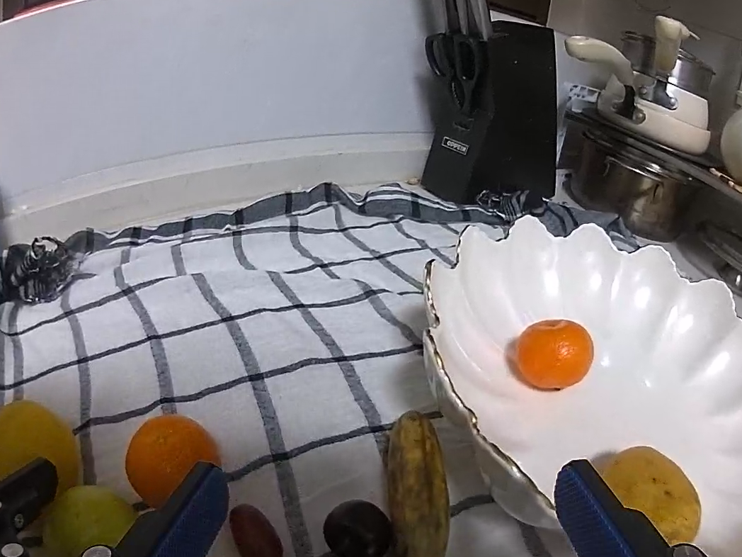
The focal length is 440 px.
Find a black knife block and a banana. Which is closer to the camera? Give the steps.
Black knife block: pixel (504, 149), depth ≈ 44.7 cm
Banana: pixel (418, 481), depth ≈ 17.7 cm
Depths: 17.7 < 44.7
Closer: banana
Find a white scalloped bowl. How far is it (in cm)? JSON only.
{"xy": [693, 383], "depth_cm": 27.4}
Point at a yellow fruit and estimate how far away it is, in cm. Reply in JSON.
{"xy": [641, 478], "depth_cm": 16.4}
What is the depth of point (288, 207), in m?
0.418
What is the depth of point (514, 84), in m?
0.396
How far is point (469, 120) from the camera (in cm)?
43.4
